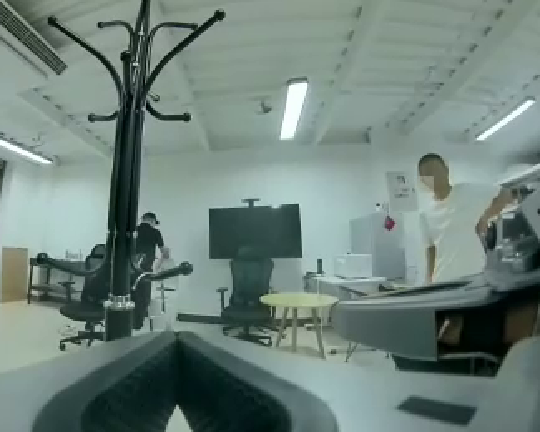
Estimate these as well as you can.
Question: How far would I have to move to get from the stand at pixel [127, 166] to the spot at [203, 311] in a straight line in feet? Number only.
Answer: 14.7

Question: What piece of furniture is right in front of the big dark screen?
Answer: A black office chair is in front of the screen.

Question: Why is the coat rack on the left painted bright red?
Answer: The coat rack isn't red; it's black.

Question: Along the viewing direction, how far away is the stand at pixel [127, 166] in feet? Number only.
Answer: 1.5

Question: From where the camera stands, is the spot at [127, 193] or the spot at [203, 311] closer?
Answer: spot at [127, 193]

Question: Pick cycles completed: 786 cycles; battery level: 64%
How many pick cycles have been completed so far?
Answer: 786 cycles

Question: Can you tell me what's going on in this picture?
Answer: It shows a bright white room with a black coat rack in the foreground, office chairs, a large screen, a small round table, and two people standing on either side.

